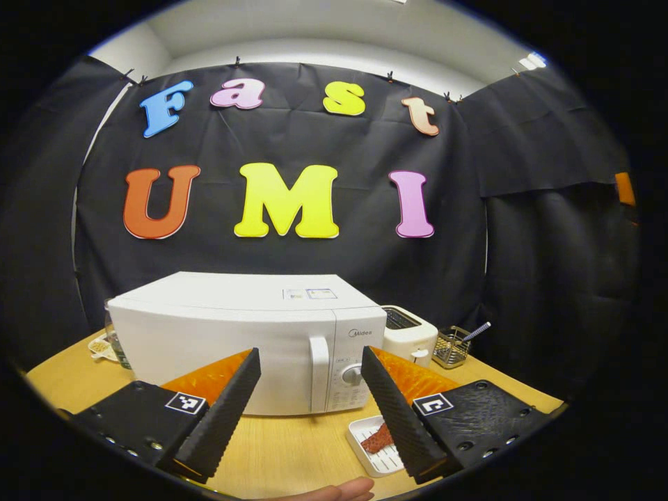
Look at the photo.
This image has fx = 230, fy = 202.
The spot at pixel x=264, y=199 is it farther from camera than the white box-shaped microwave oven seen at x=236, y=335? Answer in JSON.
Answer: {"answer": true}
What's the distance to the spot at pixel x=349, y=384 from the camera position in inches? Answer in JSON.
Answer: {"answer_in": 11.1}
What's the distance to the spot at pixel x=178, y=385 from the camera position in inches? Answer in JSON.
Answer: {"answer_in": 2.8}
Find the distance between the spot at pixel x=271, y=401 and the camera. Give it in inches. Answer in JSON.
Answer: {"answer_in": 9.8}
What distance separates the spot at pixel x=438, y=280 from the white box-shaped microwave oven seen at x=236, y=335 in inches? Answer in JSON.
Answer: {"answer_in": 31.0}
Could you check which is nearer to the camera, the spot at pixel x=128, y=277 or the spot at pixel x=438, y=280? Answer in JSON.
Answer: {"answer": "spot at pixel x=128, y=277"}
